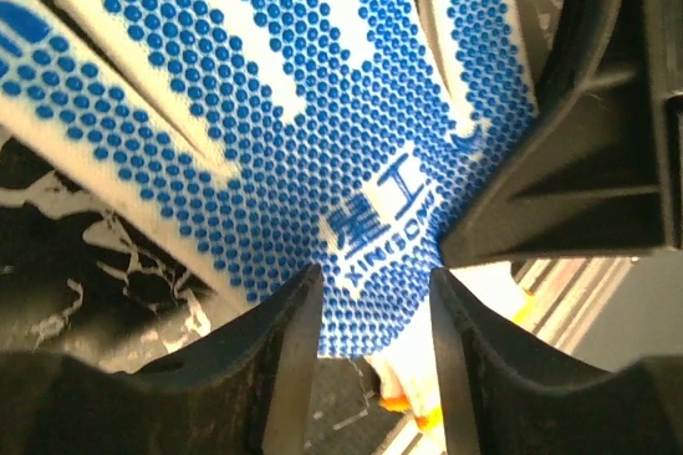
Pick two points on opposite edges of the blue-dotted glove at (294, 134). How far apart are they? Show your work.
True size ≈ 14.9 cm
Edge pixels: (15, 134), (518, 134)
Size in pixels = 518 - 15 = 503 px
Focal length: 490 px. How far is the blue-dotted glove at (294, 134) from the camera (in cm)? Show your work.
Depth = focal length · true size / size in pixels = 490 · 14.9 / 503 = 14.5 cm
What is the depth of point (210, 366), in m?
0.073
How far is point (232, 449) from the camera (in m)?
0.063
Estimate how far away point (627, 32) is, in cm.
14.3
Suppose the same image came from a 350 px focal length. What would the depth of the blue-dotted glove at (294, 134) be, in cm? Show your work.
Depth = focal length · true size / size in pixels = 350 · 14.9 / 503 = 10.4 cm
